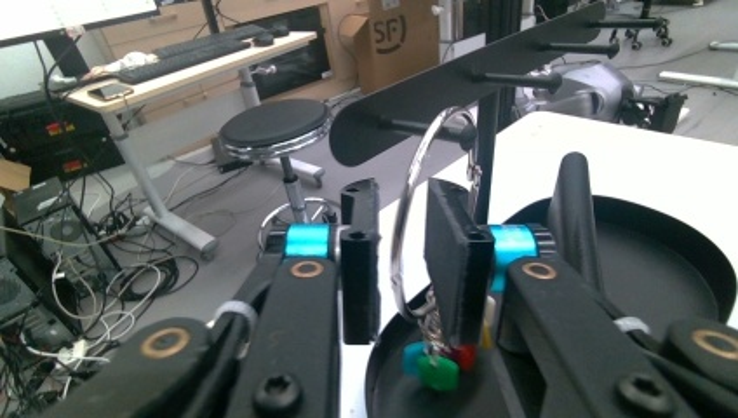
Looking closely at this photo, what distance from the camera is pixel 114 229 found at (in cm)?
157.8

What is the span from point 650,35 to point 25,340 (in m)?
4.014

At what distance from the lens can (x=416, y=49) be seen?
2.397m

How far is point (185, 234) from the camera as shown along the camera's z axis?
1.442 meters

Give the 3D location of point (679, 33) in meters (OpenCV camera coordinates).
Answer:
(2.346, -1.303, 2.813)

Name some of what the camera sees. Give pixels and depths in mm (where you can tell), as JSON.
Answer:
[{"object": "metal key ring", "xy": [416, 187]}, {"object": "peg", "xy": [409, 129], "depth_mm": 152}, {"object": "black rack", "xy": [462, 82], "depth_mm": 183}]

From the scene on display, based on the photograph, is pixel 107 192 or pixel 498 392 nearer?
pixel 498 392

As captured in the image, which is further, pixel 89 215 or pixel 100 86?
pixel 89 215

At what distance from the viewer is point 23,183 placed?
5.949 feet

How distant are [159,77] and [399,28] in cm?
155.9

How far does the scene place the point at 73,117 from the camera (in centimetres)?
198.0

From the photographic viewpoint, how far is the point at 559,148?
0.502m

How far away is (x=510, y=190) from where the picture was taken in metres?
0.424

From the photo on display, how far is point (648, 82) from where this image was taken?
2148mm

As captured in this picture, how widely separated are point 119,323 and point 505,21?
59.74 inches

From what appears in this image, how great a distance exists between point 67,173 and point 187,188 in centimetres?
83.2

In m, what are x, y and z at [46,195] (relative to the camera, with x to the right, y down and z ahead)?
(-1.093, -0.039, 1.271)

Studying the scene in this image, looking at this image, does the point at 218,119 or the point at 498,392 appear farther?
the point at 218,119
